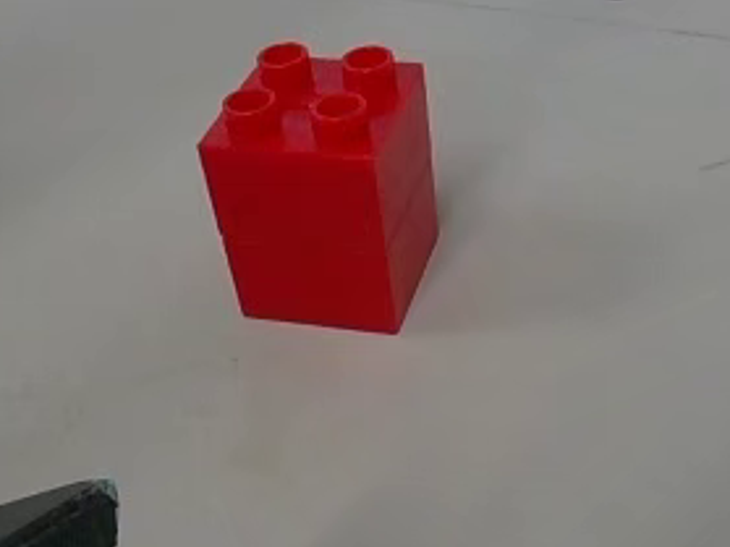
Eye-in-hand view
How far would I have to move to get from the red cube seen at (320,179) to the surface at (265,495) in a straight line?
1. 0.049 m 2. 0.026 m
1.

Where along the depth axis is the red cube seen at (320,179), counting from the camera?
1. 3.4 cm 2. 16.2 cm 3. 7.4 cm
2.

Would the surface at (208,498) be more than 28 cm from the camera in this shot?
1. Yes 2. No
2.

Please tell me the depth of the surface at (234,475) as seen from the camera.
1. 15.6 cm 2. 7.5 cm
1.

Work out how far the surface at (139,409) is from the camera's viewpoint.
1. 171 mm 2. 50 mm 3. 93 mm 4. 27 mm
1.

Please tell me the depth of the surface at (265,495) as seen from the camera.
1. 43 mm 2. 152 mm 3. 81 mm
2.

